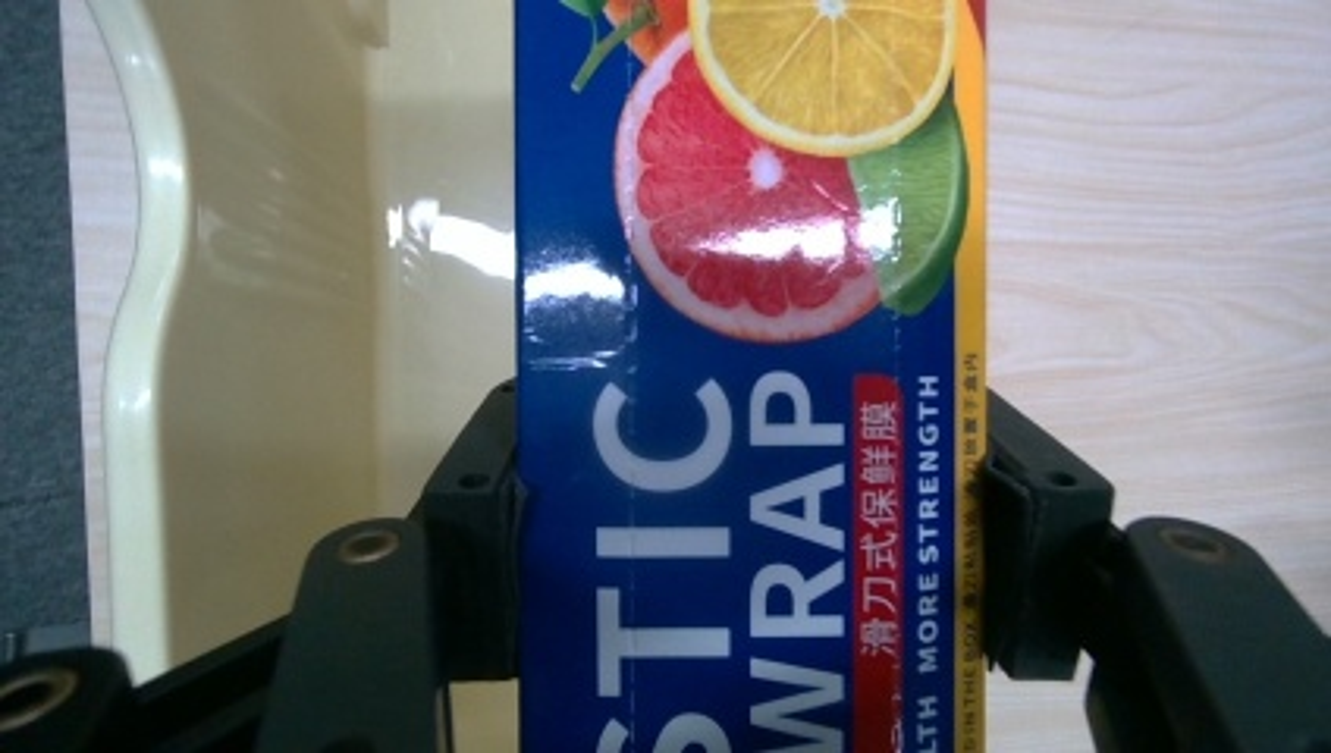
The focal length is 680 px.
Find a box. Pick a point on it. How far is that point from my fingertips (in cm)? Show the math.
Where the fingertips would meet: pixel (724, 422), depth ≈ 11.4 cm
Box: pixel (751, 136), depth ≈ 7.9 cm
Ahead = object depth − fingertip depth = 7.9 − 11.4 = -3.5 cm
Right of the fingertips ≈ 0.0 cm
Down from the fingertips ≈ -3.5 cm
Distance = √(ahead² + right² + down²) = √((-3.5)² + 0.0² + (-3.5)²) = 4.9 cm
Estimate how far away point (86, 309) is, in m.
0.27
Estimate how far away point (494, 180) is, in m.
0.29
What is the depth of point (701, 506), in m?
0.08
